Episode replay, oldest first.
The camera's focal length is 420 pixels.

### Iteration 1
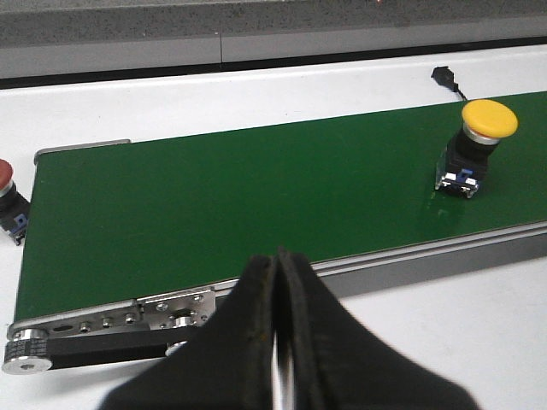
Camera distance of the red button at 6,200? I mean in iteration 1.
I'd estimate 34.6 cm.

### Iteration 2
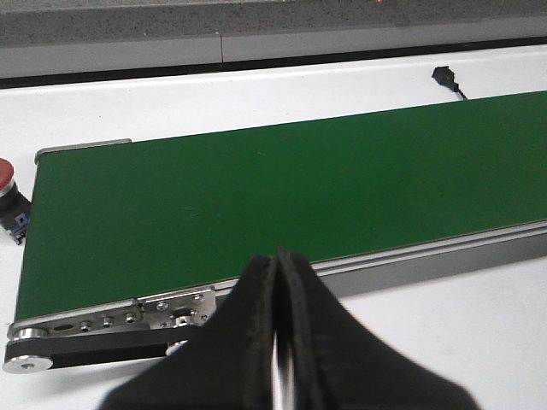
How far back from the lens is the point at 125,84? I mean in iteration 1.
Looks like 52.6 cm.
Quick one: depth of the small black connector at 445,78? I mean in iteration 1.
Somewhere near 55.1 cm.
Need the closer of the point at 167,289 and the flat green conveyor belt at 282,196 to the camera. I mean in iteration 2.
The point at 167,289 is closest.
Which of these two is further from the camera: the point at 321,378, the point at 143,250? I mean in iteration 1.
The point at 143,250 sits farther back.
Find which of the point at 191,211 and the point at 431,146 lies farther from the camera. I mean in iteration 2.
The point at 431,146 lies farther out.
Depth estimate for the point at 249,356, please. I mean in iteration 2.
It's about 6.8 cm away.
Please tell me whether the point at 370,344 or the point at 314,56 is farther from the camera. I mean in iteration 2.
Looks like the point at 314,56.
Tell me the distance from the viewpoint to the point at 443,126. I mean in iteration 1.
Around 40.2 cm.
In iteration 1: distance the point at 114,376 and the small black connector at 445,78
My estimate is 50.2 cm.
